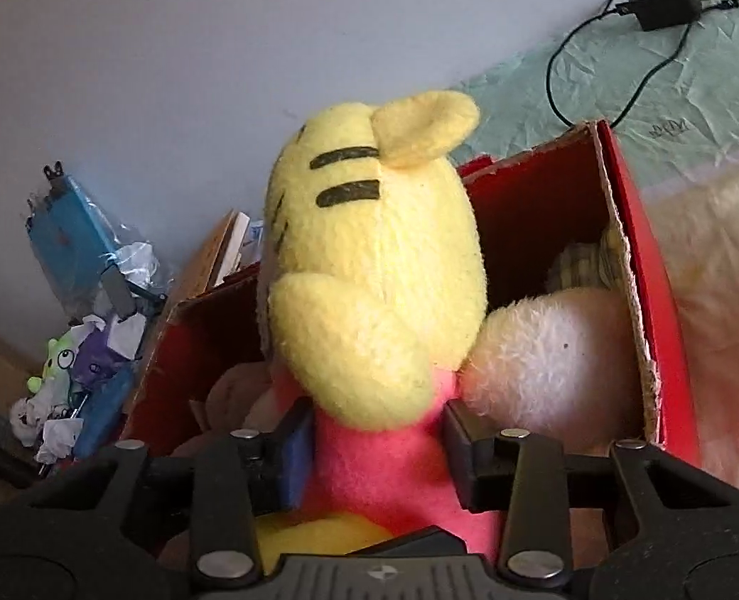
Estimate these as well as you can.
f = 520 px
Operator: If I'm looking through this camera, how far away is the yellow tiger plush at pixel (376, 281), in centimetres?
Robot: 12.3 cm.
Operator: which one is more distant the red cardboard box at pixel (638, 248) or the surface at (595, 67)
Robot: The surface at (595, 67).
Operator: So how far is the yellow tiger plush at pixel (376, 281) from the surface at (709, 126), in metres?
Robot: 0.319 m.
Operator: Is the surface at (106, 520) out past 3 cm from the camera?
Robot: Yes.
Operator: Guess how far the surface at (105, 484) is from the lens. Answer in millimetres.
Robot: 78 mm.
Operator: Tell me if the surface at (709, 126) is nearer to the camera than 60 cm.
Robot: Yes.
